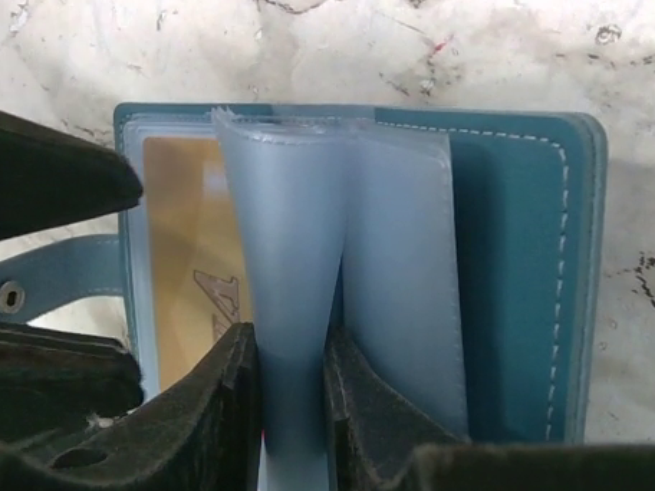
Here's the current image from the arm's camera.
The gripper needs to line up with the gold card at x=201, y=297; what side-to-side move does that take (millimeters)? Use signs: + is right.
-25
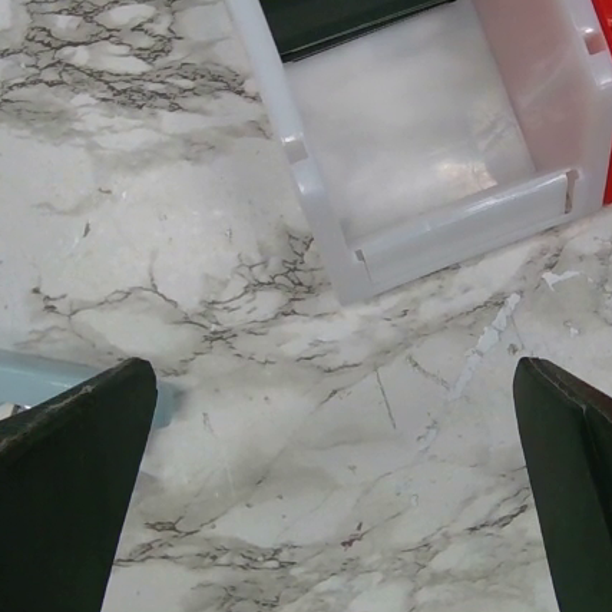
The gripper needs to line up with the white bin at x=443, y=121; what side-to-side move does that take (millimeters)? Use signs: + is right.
44
